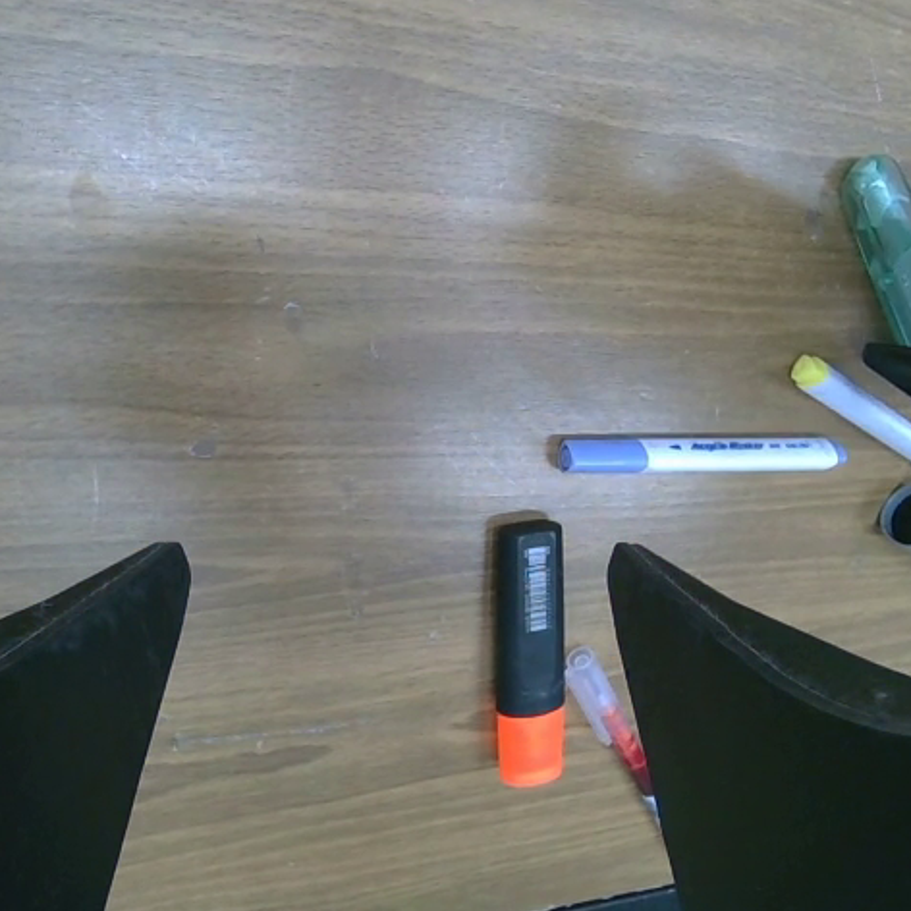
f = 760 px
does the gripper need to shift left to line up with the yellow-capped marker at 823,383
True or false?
false
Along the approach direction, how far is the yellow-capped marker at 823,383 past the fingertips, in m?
0.127 meters
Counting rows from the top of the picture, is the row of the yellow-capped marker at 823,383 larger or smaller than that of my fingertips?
smaller
